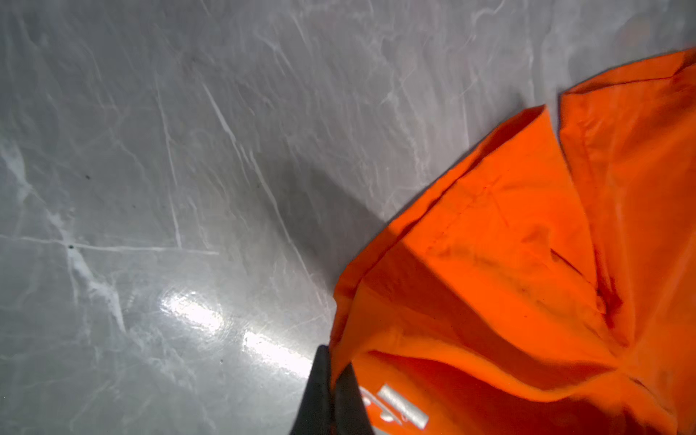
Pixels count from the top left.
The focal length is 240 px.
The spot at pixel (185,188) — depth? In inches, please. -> 5.5 inches
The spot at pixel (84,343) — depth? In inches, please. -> 5.2 inches
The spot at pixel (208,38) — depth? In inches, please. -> 5.4 inches
